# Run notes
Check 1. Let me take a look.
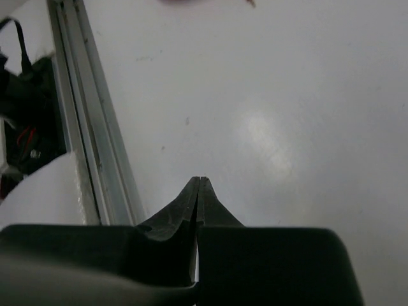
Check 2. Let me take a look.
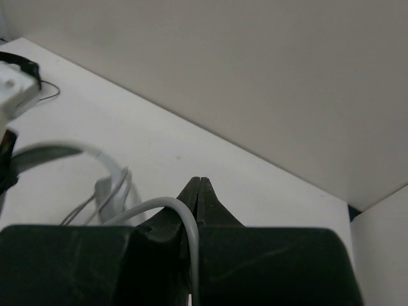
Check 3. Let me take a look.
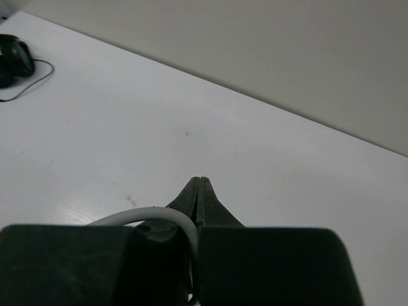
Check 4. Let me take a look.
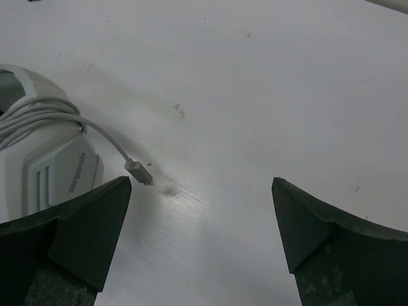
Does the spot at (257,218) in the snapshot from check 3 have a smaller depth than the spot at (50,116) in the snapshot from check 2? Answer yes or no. yes
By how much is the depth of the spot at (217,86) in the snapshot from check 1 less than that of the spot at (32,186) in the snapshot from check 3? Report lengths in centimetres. 16.5
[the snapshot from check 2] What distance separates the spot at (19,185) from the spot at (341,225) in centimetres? 78.7
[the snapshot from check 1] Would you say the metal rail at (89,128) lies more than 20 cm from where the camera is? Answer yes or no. yes
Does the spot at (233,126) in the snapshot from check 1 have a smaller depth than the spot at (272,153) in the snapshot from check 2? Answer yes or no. yes
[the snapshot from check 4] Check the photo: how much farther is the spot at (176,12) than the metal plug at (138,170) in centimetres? 11.5
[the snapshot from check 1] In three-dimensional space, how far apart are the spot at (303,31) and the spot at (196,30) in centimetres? 13.3
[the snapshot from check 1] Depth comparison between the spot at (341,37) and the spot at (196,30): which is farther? spot at (196,30)
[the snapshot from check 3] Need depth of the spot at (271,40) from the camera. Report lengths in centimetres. 41.4
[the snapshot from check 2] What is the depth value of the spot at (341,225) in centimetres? 70.5
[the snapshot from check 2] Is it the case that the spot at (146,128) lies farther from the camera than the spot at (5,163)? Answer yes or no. yes
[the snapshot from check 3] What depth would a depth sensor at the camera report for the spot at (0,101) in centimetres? 52.3
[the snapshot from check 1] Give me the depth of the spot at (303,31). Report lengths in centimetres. 26.6
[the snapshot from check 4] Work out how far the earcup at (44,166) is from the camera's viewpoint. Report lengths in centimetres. 19.5
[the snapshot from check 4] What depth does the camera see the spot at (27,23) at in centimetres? 44.8
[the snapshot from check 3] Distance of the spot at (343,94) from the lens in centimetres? 44.3
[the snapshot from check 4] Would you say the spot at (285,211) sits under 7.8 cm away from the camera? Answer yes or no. no
